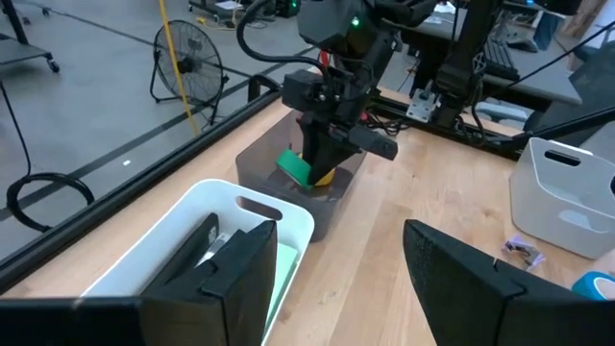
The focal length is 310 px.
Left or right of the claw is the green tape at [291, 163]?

left

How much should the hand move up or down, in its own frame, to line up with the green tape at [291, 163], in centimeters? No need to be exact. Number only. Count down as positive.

7

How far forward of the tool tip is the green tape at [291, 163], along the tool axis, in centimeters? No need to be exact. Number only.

29

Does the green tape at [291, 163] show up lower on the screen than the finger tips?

no

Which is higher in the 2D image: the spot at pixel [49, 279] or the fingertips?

the fingertips

